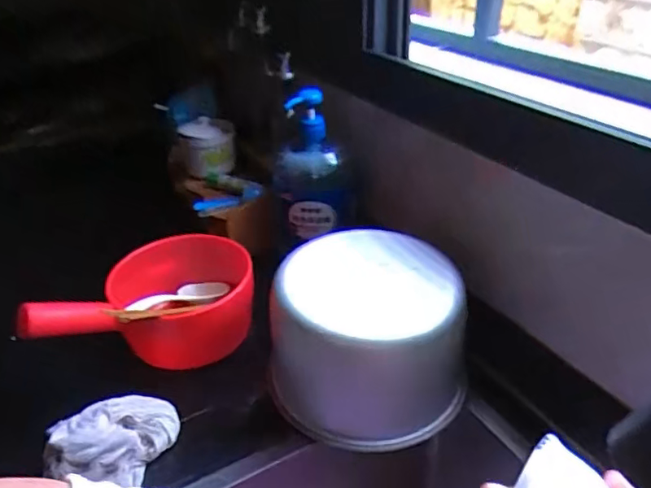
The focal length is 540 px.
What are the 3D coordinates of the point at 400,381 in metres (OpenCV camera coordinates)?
(0.075, 0.138, 0.540)

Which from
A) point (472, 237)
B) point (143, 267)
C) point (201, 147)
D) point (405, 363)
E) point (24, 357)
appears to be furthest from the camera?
point (24, 357)

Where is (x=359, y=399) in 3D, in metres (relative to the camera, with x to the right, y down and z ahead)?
(0.035, 0.159, 0.551)

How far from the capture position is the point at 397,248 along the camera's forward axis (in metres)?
0.62

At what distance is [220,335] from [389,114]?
1.220 feet

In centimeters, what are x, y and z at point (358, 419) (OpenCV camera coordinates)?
(3.4, 18.2, 56.0)

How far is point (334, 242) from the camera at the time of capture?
0.66 m

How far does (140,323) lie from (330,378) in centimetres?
21.6

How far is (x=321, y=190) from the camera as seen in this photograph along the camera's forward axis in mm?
770

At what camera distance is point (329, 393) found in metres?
0.55

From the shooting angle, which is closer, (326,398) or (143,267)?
(326,398)

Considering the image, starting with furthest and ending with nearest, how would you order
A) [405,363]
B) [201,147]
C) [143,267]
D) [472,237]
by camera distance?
[201,147]
[143,267]
[472,237]
[405,363]

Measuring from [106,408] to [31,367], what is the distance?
1465 millimetres

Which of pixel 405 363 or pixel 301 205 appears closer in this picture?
pixel 405 363

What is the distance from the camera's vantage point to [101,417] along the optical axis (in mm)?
552

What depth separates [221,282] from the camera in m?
0.77

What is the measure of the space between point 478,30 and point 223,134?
473mm

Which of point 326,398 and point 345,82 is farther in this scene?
point 345,82

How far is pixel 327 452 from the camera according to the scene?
0.57 meters

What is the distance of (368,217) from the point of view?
2.574ft

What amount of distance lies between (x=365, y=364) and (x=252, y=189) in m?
0.41

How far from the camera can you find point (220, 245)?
71.2 centimetres

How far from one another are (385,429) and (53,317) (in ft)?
1.21
